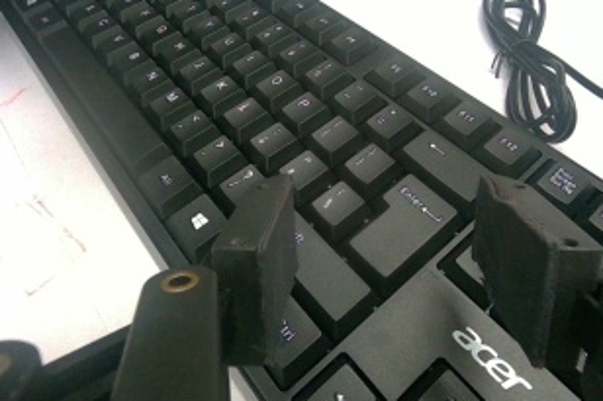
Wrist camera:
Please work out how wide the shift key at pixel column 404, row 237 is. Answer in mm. 20 millimeters
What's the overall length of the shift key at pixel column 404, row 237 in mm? 35 millimeters
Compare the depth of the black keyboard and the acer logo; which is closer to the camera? The acer logo
